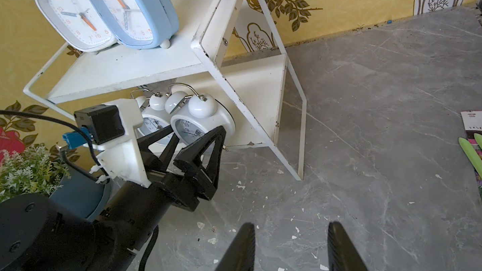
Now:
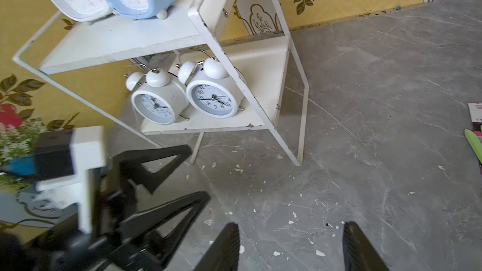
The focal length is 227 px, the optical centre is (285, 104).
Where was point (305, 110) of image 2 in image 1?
[304, 124]
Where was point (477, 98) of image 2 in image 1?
[469, 107]
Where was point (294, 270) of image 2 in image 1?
out of view
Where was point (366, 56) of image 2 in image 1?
[361, 69]
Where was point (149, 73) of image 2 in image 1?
[152, 97]
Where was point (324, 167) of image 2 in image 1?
[324, 180]
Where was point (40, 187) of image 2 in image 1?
moved
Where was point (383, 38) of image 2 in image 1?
[376, 51]
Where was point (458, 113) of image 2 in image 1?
[452, 122]
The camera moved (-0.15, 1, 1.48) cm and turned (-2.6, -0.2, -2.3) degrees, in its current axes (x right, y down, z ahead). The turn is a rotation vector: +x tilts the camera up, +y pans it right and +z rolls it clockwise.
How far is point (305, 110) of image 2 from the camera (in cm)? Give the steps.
In image 1: (304, 124)
Lens distortion: small
With the camera's turn undone = (304, 124) rotated by (2.6, 0.2, 2.3) degrees = (304, 114)
Shift in y = 114 - 110 = 4 px, too small to triangulate
Estimated depth: about 55.4 cm
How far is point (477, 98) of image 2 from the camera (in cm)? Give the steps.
In image 1: (469, 107)
Lens distortion: small
With the camera's turn undone = (469, 107) rotated by (2.6, 0.2, 2.3) degrees = (470, 104)
Shift in x = 470 - 477 = -7 px, too small to triangulate
Estimated depth: about 45.3 cm
